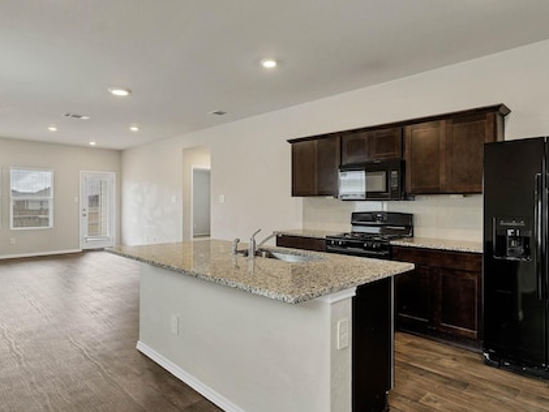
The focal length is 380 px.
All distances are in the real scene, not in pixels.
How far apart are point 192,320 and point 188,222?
16.7ft

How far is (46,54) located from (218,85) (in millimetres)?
1702

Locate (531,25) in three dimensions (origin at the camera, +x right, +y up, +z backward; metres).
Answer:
(1.93, 1.37, -2.96)

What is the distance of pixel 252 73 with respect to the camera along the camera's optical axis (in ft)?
12.7

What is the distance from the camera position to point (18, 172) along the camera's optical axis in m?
7.90

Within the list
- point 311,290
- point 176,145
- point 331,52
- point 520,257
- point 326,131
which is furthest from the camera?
point 176,145

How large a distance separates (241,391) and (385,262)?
115 cm

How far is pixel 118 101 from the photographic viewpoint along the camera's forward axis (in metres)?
4.83

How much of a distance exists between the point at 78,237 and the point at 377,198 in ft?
24.6

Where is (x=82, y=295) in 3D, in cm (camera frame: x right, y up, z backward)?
(-250, -116, -487)

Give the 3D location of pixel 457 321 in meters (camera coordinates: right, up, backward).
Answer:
(1.52, -0.96, -3.29)

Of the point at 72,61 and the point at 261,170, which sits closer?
the point at 72,61

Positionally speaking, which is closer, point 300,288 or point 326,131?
point 300,288

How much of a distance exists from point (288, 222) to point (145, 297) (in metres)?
2.58

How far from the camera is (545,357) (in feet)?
8.98

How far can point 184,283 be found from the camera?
8.63 feet

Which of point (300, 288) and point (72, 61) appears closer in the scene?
point (300, 288)

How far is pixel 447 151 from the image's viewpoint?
3517 millimetres

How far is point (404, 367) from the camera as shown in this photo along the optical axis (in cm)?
293

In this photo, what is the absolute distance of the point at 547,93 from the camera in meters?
3.27

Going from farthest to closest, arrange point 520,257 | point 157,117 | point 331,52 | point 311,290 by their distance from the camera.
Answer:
point 157,117
point 331,52
point 520,257
point 311,290

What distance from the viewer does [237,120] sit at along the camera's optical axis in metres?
6.05

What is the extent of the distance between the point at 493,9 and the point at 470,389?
259 cm
